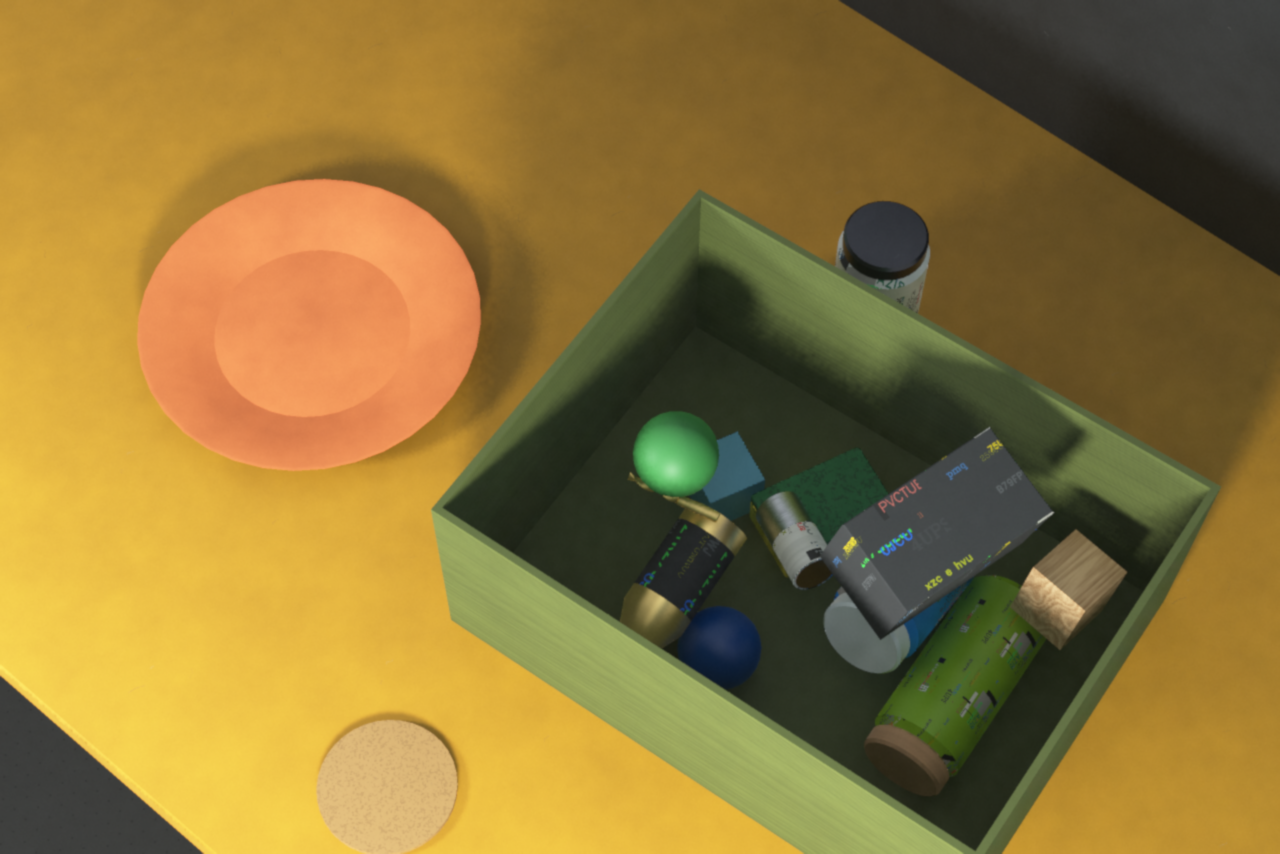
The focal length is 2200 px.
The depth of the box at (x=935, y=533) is 136 cm.
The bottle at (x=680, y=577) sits 146 cm from the camera.
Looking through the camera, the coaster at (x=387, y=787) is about 147 cm away.
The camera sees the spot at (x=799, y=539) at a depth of 148 cm.
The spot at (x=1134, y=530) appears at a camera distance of 148 cm.
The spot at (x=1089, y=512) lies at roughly 150 cm from the camera.
